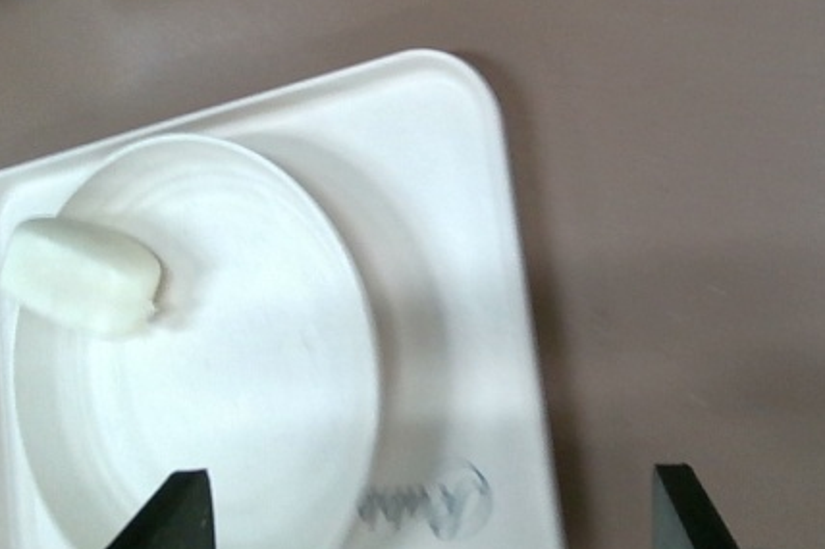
> Distance from the end of the fingers to the plate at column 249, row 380, please. A rough figure will do.
I estimate 18cm.
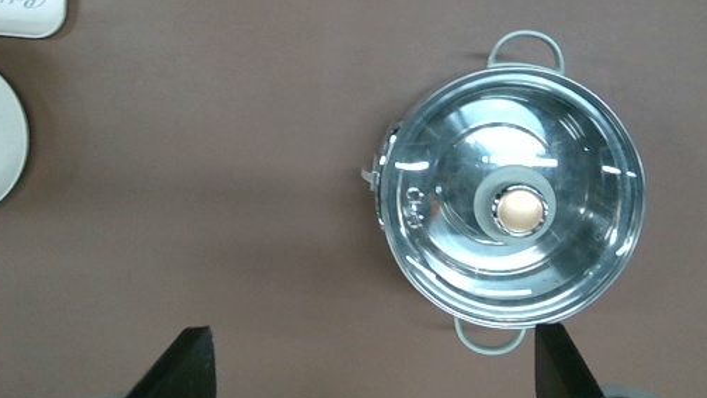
> Distance from the end of the fingers to the pot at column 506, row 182, please. A rough figure will do.
I estimate 31cm.
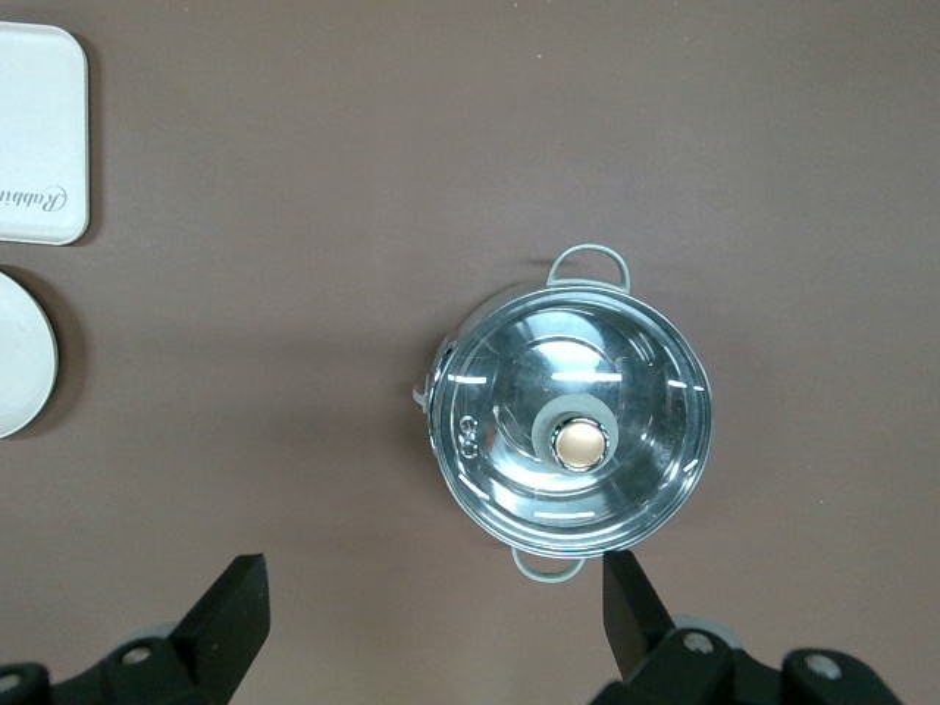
> Distance from the end of the fingers to the pot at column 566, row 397, please. A rough figure will do.
I estimate 31cm.
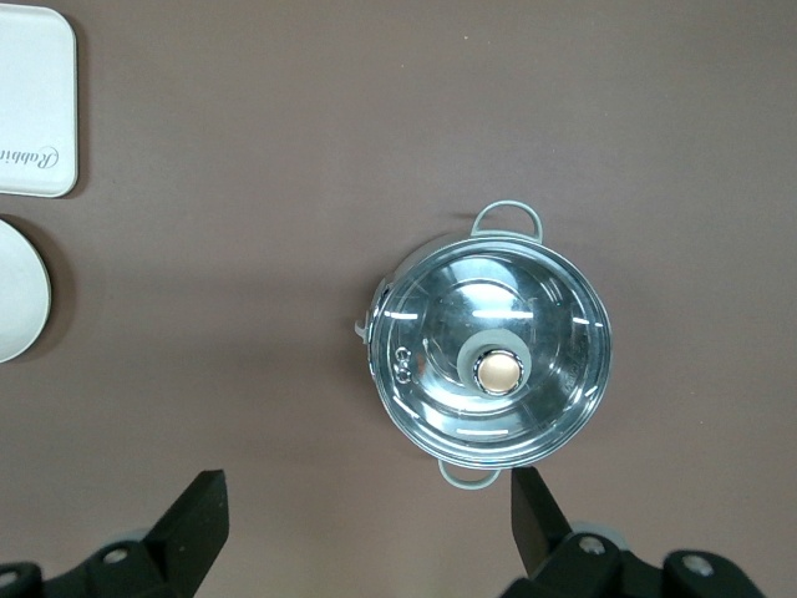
> Distance from the end of the fingers to the pot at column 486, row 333, please. A rough figure will do.
I estimate 30cm.
